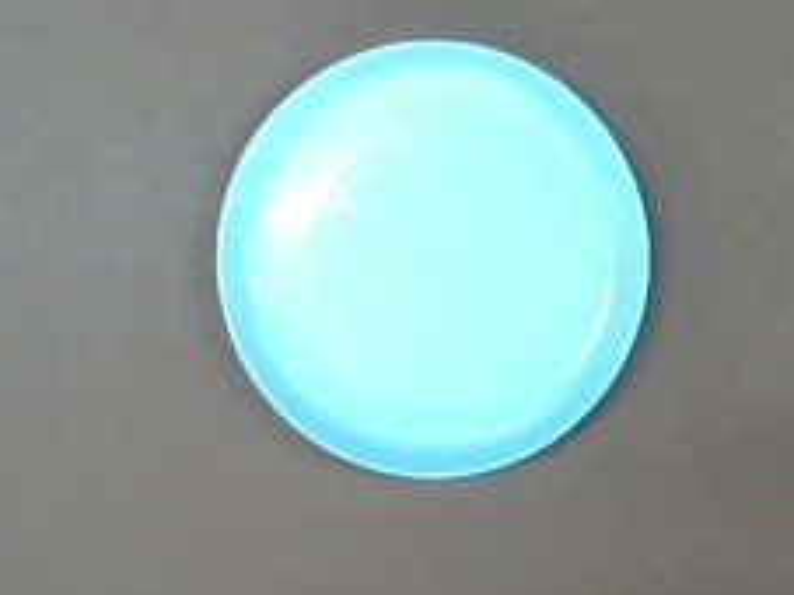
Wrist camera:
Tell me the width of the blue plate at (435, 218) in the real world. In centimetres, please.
about 18.5 centimetres
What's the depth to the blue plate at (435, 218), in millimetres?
about 589 millimetres
